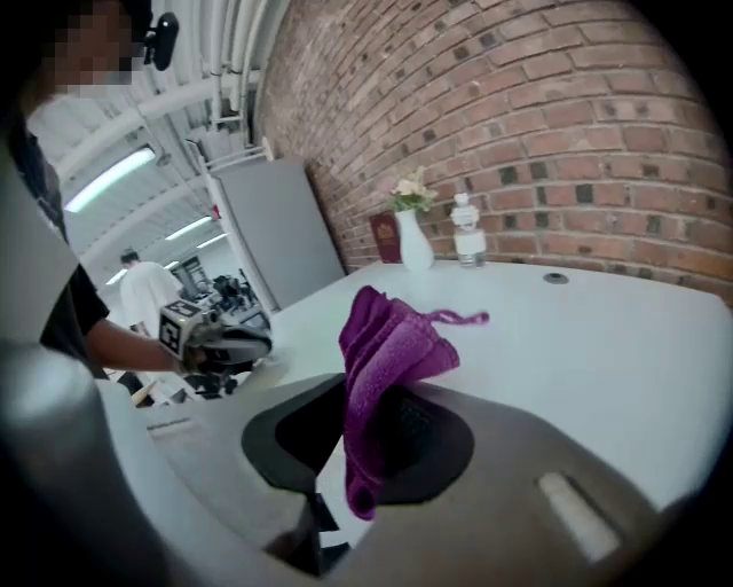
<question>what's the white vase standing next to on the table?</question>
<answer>The white vase is between a clear plastic bottle and a dark red booklet.</answer>
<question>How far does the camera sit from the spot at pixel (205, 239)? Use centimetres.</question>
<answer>around 373.8 centimetres</answer>
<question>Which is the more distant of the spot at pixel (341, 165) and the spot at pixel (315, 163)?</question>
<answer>the spot at pixel (315, 163)</answer>
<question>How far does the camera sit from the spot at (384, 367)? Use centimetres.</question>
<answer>around 7.7 centimetres</answer>
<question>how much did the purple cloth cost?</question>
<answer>Can't tell from the photo.</answer>
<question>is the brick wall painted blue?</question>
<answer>No, the bricks are reddish-brown.</answer>
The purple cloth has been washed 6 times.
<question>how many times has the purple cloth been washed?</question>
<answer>6 times</answer>
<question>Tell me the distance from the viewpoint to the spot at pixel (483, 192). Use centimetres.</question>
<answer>around 37.9 centimetres</answer>
